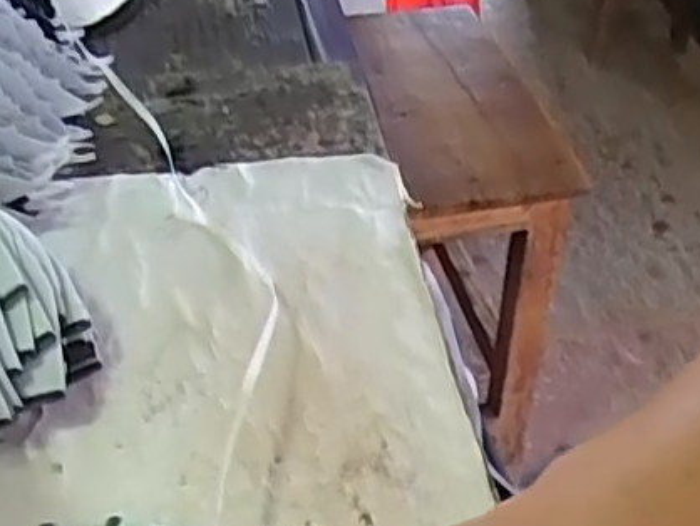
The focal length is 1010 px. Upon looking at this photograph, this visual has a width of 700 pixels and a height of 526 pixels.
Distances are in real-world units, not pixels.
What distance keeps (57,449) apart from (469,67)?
75.0cm

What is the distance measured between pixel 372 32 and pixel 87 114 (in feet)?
2.016

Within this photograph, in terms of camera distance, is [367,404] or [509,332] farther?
[509,332]

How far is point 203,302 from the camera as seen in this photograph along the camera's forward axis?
1.369 ft

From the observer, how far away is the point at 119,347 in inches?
15.80

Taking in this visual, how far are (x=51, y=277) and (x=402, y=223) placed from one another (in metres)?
0.163

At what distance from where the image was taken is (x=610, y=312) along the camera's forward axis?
144.3 cm

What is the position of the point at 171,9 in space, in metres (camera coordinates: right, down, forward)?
(-0.108, -0.155, 0.618)

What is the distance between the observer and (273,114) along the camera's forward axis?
524 mm

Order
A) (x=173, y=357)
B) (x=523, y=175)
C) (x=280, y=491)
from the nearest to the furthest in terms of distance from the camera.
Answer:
(x=280, y=491) < (x=173, y=357) < (x=523, y=175)

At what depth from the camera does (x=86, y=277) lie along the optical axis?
432mm

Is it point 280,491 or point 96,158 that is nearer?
point 280,491

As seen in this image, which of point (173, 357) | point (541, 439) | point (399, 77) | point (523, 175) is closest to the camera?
point (173, 357)

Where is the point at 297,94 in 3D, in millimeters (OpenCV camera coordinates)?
(-28, -90, 540)

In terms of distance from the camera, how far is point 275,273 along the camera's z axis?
427 millimetres

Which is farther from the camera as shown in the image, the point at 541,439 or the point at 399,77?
the point at 541,439

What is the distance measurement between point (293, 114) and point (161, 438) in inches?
8.41

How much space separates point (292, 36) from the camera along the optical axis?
1.946ft

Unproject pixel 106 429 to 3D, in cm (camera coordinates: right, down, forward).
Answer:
(-8.8, 6.0, 37.0)

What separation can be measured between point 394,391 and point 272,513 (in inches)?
2.67

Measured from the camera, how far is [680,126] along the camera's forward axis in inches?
73.57

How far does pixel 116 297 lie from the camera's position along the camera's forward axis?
0.422m

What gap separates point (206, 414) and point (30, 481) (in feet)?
0.212
